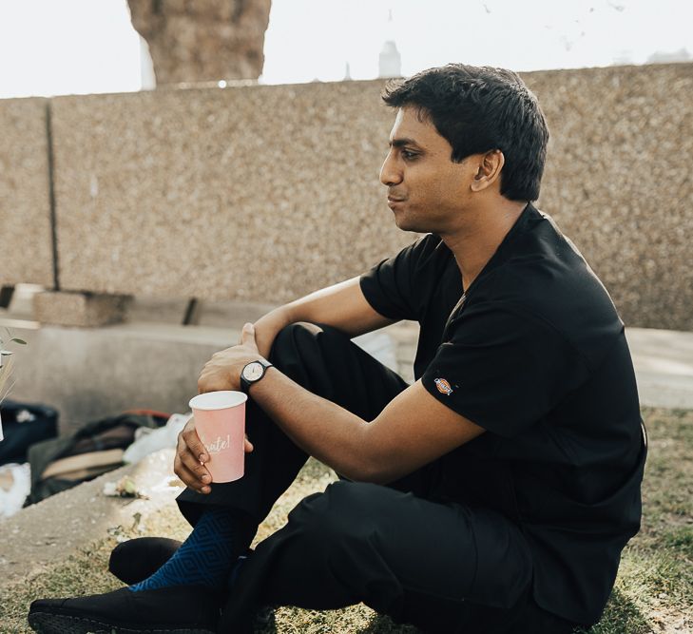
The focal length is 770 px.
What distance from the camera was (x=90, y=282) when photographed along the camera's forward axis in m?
4.71

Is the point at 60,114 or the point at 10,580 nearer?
the point at 10,580

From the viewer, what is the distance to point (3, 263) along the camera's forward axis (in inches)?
193

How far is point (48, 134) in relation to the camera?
184 inches

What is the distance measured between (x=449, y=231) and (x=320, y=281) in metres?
2.28

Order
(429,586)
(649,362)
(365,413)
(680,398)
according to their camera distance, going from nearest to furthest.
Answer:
(429,586) → (365,413) → (680,398) → (649,362)

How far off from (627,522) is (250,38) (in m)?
6.07

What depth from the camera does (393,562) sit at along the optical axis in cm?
157

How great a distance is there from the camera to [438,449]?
5.64 ft

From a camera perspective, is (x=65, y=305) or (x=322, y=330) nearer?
(x=322, y=330)

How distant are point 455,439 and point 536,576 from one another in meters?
0.34

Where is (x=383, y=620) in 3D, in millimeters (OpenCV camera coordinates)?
(98, 803, 2031)

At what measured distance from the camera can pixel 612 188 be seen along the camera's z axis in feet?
12.0

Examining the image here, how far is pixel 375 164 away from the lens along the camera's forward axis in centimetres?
399

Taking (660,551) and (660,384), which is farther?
(660,384)

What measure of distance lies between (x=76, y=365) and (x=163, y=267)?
86 cm

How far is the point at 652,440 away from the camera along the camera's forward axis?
3.42 meters

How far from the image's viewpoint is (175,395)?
4480mm

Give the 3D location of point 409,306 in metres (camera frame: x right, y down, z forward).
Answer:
(0.19, -0.03, 2.32)

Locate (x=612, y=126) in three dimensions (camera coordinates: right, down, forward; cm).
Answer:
(125, -89, 359)

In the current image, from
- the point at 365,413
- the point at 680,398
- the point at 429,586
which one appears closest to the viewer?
the point at 429,586

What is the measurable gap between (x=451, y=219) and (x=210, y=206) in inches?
104

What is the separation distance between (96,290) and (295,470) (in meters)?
3.03
